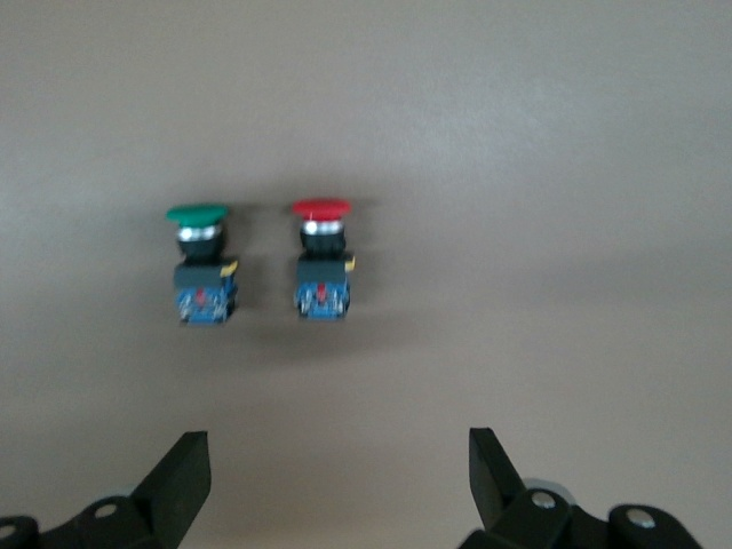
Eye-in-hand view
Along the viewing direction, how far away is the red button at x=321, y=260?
29.6 centimetres
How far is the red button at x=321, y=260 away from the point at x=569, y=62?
20.5 centimetres
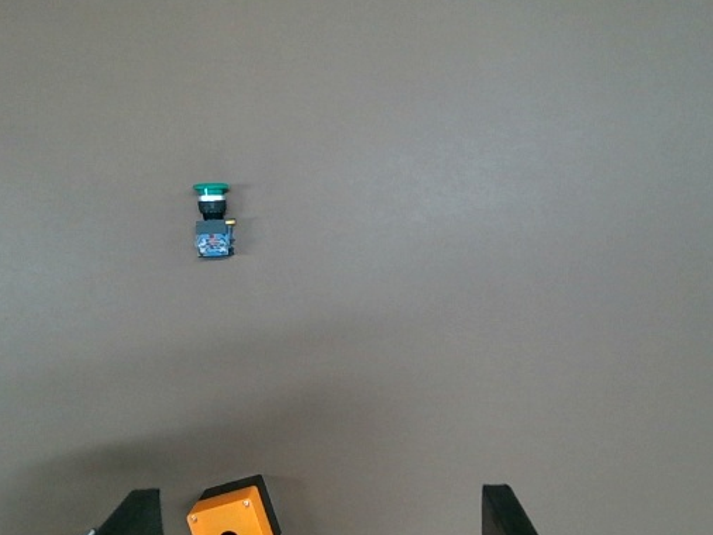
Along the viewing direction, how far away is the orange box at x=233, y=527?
55.5 centimetres
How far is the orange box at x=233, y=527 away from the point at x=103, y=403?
20.9 centimetres
